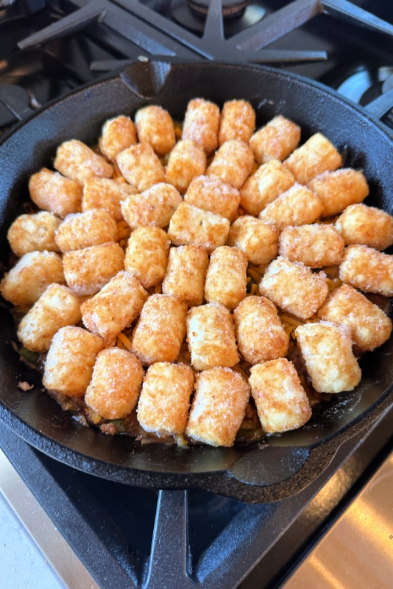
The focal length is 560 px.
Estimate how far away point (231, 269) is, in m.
0.24
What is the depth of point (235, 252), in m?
0.25
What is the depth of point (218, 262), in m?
0.24
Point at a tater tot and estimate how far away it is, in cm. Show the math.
Location: (217, 406)
Opposite edges: (208, 444), (228, 368)
Apparent span = √((228 − 208)² + (444 − 368)²) = 79 px
True span ≈ 3.0 cm
Distance = focal length × true span / apparent span = 560 × 3.0 / 79 = 21.3 cm
